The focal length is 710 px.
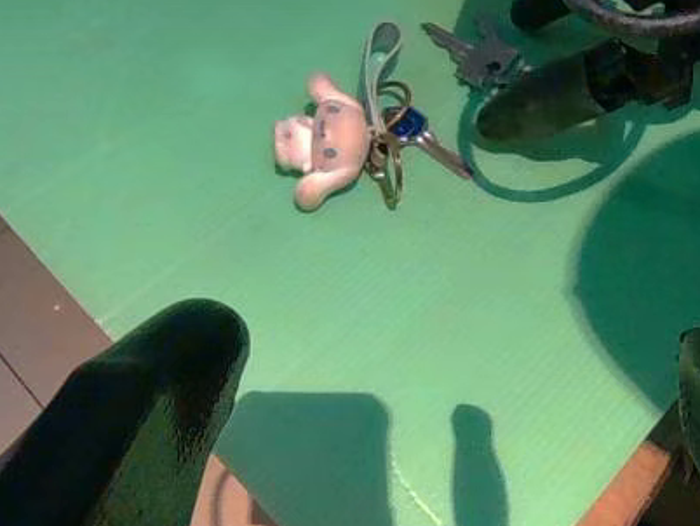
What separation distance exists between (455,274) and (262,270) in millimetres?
73

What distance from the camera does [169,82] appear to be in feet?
1.039

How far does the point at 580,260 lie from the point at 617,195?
35 mm

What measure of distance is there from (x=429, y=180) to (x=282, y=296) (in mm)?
77

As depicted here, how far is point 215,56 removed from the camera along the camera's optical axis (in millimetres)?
323

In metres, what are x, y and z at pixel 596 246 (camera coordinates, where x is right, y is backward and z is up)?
(0.096, -0.274, 0.006)

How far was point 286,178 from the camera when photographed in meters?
0.290

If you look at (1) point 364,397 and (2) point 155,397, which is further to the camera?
(1) point 364,397

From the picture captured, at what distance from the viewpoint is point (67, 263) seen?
0.275 m

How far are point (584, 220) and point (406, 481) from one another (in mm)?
125

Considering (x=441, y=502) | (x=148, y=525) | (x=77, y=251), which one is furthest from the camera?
(x=77, y=251)

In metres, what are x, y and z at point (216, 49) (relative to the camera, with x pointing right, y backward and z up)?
(-0.059, -0.325, 0.095)

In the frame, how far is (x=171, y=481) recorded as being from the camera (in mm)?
80

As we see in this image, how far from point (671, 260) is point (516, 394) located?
8.5 cm

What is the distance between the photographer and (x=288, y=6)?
338 millimetres

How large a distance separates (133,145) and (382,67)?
0.110 m

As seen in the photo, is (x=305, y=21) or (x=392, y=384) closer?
(x=392, y=384)

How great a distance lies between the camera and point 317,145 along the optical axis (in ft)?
0.927

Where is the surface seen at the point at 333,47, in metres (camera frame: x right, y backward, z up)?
(-0.007, -0.324, 0.096)

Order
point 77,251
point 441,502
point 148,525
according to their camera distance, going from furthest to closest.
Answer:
point 77,251, point 441,502, point 148,525

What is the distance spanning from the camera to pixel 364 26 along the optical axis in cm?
33.0

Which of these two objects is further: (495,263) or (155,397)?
(495,263)

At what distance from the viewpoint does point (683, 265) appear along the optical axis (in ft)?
0.882
